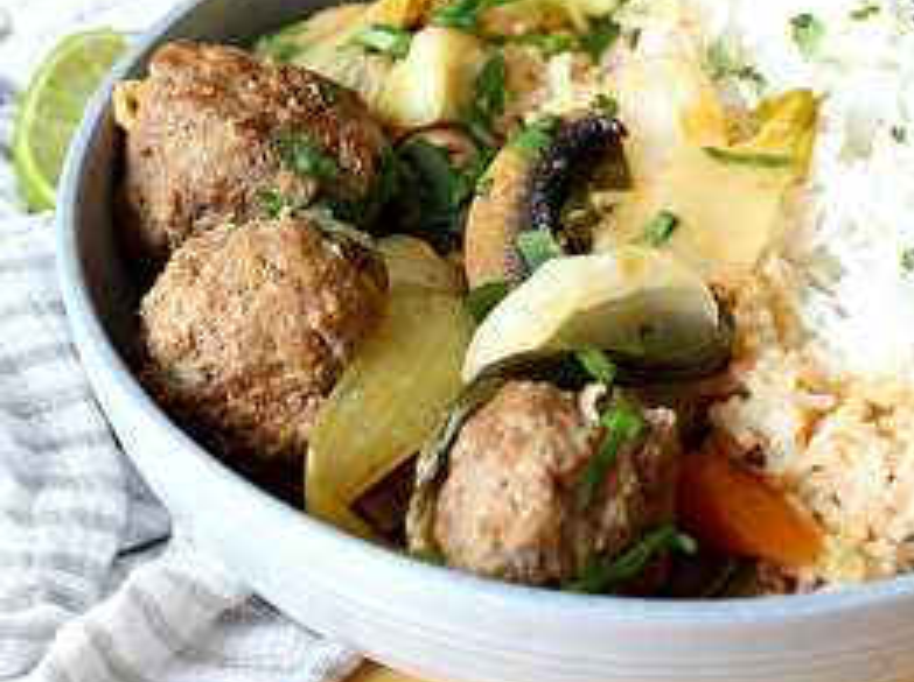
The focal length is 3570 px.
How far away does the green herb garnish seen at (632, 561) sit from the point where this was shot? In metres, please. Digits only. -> 0.545
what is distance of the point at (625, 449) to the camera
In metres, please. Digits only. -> 0.543
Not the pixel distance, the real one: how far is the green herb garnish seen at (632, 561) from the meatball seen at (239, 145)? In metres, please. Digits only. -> 0.106
